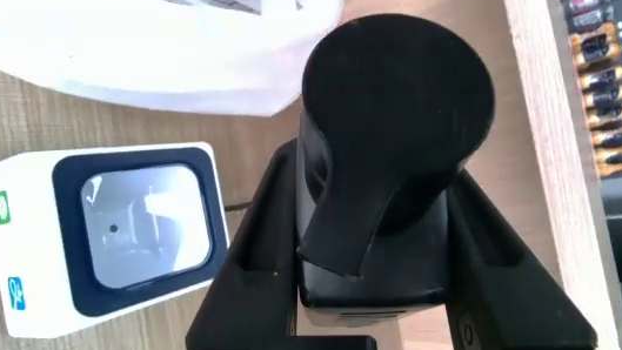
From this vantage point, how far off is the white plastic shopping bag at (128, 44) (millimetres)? 185 mm
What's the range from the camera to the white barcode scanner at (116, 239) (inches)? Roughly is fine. 9 in
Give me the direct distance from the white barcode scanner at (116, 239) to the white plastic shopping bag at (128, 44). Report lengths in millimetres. 109 mm
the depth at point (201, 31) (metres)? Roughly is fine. 0.19 m
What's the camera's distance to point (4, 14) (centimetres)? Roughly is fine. 16 cm
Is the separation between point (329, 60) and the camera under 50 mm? no
